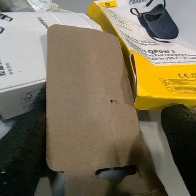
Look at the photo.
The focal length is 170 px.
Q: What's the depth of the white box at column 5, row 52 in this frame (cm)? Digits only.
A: 9.4
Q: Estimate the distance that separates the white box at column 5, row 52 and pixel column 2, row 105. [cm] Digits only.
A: 3.0
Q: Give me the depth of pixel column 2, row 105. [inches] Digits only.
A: 3.4
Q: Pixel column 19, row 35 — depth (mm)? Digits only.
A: 106
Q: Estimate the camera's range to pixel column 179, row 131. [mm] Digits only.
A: 80
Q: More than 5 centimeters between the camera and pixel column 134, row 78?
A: yes
